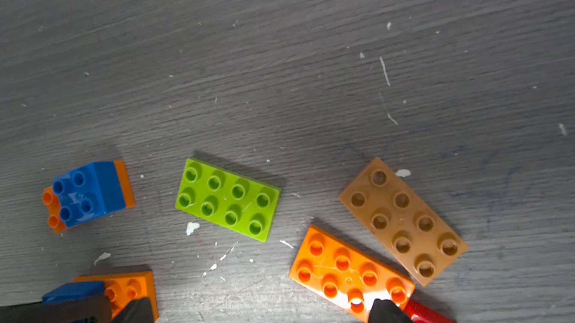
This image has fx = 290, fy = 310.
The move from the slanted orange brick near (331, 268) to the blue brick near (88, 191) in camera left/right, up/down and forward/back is 148mm left, 39mm up and 13mm forward.
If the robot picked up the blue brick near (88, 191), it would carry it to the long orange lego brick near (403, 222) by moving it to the right in the frame.
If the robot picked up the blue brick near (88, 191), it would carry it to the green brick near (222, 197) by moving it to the right in the frame.
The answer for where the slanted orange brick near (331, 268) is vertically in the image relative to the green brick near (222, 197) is down.
